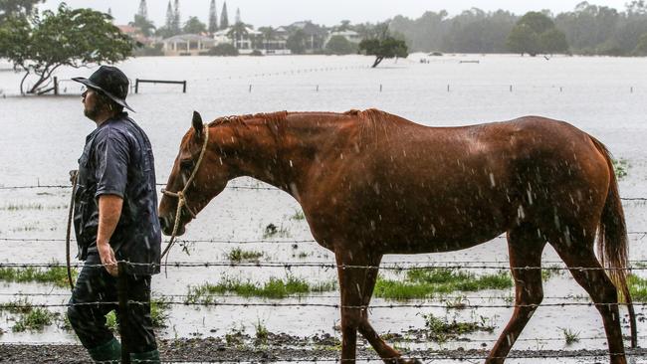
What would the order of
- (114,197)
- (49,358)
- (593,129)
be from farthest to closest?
(593,129), (49,358), (114,197)

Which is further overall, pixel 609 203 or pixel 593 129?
pixel 593 129

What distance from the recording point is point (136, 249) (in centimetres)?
550

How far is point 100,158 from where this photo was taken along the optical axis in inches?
212

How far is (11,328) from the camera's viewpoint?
9.00m

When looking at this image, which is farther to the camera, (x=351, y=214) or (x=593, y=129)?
(x=593, y=129)

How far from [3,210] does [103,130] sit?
14442mm

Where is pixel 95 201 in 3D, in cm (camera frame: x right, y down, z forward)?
(-123, 10, 546)

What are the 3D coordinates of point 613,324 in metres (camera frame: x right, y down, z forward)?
(1.88, 0.92, 6.56)

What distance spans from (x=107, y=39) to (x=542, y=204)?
68879 millimetres

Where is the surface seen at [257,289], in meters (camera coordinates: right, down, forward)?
(-0.70, 1.14, 10.73)

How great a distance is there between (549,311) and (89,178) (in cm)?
601

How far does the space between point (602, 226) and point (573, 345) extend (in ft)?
5.33

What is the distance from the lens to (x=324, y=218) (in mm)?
6379

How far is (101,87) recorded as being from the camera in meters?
5.55

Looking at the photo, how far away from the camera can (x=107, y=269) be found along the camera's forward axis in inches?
207

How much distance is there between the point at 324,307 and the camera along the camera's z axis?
10.3m

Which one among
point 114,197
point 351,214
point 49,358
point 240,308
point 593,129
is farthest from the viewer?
point 593,129

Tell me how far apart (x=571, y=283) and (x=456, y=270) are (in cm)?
133

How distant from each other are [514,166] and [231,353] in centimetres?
264

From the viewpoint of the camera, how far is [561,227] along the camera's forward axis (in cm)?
650

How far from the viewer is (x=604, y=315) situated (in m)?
6.58
